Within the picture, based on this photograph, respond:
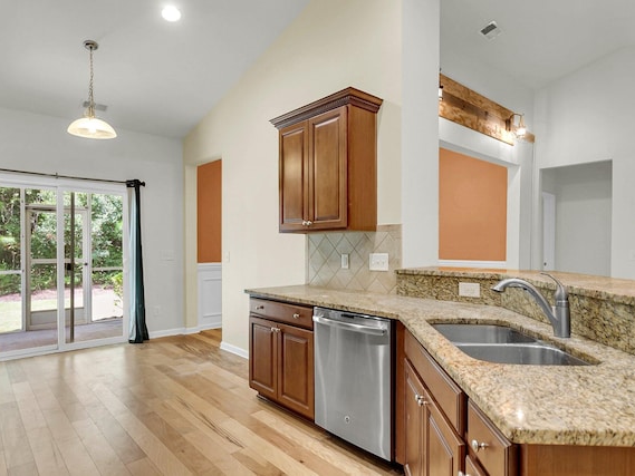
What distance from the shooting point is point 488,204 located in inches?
222

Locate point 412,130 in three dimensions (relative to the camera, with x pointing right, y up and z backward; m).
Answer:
(0.72, 0.82, -2.94)

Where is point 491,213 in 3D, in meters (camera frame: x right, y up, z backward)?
(2.51, 0.35, -5.59)

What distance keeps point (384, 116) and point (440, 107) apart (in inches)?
49.0

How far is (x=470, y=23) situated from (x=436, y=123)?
4.94 feet

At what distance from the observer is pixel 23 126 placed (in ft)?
14.3

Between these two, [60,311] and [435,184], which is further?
[60,311]

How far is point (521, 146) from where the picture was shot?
5444mm

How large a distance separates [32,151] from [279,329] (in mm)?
3811

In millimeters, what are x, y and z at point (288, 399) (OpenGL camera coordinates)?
(-216, -1196, -2828)

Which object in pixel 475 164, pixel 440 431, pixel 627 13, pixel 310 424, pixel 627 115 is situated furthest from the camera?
pixel 475 164

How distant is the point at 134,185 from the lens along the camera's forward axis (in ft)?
16.6

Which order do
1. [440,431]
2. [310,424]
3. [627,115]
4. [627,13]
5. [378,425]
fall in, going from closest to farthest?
[440,431], [378,425], [310,424], [627,13], [627,115]

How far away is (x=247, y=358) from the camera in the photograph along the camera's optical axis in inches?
172

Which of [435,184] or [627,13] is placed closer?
[435,184]

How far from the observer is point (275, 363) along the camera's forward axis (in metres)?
2.94

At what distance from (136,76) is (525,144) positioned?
5.16 m

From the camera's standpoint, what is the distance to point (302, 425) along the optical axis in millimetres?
2746

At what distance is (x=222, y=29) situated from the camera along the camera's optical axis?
3.76 meters

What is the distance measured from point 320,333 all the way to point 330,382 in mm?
318

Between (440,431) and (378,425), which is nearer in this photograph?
(440,431)

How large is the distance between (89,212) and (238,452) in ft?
12.7

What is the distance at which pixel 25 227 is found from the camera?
4.43 metres
